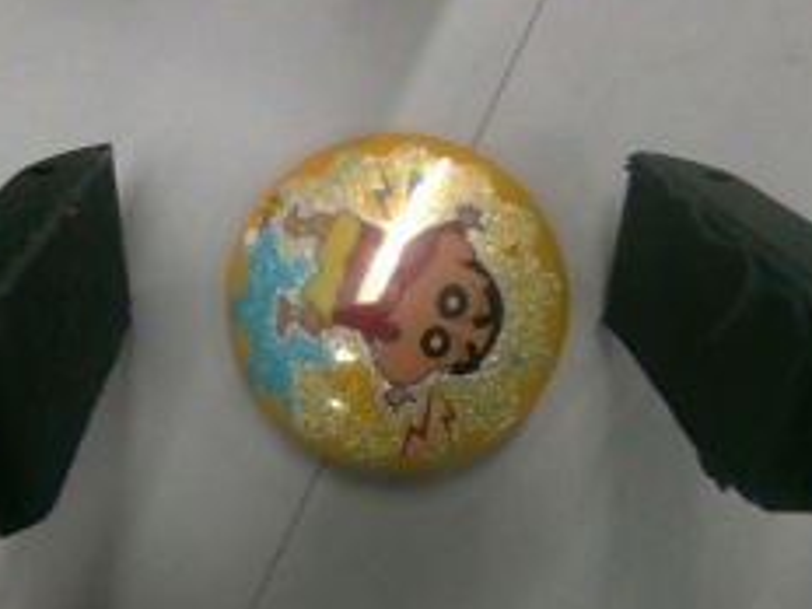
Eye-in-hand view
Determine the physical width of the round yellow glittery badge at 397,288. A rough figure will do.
4 centimetres wide.
